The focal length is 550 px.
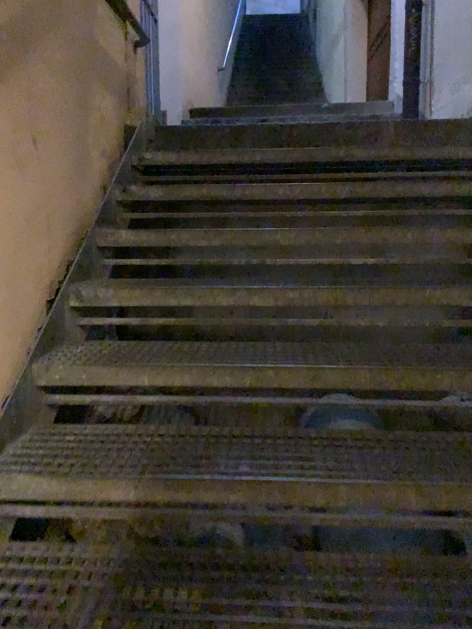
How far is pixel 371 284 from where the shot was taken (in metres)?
1.86

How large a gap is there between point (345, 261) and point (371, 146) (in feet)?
3.31

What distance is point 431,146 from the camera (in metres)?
2.52

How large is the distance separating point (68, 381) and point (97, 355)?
0.39 ft

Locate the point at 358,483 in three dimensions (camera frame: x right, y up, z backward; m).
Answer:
(0.25, -0.35, -1.16)

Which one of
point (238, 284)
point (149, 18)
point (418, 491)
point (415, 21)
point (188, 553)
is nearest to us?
point (418, 491)

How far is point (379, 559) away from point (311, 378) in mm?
468

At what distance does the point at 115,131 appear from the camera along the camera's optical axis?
8.55 feet

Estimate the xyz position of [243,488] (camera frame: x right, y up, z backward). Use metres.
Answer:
(0.02, -0.36, -1.15)

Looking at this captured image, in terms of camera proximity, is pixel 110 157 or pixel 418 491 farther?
pixel 110 157

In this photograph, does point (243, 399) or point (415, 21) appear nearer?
point (243, 399)

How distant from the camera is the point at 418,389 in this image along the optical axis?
1.42m

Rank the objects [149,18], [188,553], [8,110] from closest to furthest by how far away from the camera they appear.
[188,553], [8,110], [149,18]

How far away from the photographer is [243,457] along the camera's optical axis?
4.28ft

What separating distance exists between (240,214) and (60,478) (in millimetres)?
1250

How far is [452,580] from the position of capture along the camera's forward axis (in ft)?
3.66

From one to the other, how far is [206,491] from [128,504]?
0.19 meters

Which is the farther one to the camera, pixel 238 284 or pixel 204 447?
pixel 238 284

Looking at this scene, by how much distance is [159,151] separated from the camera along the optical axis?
9.01 ft

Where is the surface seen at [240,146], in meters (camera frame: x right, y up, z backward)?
(0.02, 0.85, -2.81)

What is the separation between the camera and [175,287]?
5.71 feet

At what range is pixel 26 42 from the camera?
1.64 metres

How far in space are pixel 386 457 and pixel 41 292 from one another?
1.07m
